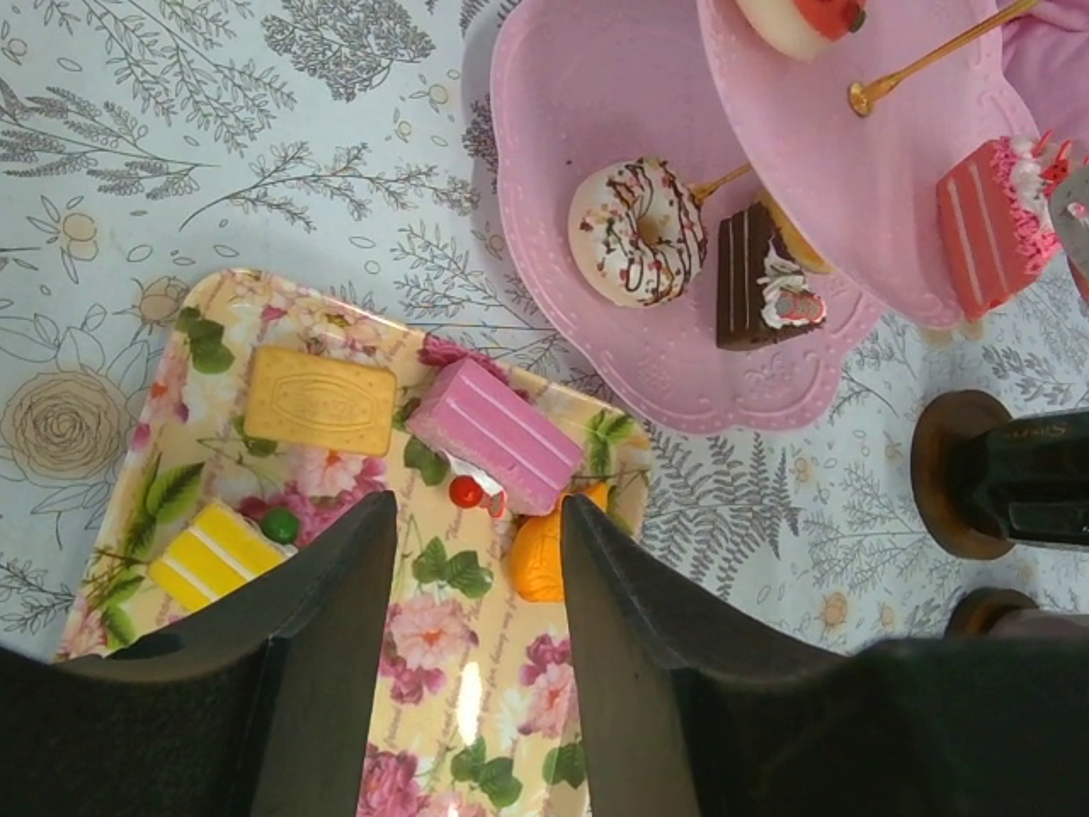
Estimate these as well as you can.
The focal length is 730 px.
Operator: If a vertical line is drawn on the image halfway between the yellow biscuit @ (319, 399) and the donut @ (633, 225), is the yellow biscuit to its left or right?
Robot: left
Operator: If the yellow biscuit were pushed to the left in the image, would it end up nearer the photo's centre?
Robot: no
